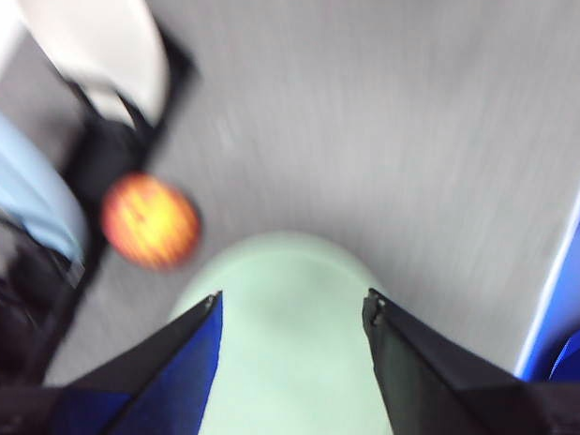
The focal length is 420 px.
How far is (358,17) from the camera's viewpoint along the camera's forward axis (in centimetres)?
38.1

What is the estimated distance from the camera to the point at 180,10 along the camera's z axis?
0.496 meters

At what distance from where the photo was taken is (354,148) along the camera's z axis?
13.75 inches

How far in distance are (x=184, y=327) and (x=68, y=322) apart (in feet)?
1.283

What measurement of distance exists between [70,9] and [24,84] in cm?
23.2

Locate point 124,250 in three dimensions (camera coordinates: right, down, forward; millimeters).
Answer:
(-138, 28, 357)

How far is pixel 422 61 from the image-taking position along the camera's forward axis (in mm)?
343

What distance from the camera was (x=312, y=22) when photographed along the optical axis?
404 millimetres

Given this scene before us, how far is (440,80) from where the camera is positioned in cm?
33.2

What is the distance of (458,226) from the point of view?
29.7 centimetres

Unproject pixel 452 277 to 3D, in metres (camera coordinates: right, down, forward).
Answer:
(0.111, 0.041, 0.290)

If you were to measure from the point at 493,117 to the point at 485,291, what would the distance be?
125 mm

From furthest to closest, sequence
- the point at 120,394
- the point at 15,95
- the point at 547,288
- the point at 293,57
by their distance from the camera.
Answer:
the point at 15,95, the point at 293,57, the point at 547,288, the point at 120,394

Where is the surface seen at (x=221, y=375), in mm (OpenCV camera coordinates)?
(-54, 125, 339)

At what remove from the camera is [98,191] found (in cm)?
44.6

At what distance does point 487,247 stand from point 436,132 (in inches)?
3.75

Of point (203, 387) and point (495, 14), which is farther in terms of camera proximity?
point (495, 14)

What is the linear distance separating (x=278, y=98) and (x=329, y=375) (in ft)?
0.809

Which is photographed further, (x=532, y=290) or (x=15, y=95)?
(x=15, y=95)

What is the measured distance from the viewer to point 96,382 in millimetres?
80

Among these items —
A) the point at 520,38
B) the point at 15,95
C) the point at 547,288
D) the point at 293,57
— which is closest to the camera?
the point at 547,288

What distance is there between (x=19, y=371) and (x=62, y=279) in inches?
3.76

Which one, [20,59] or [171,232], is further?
[20,59]
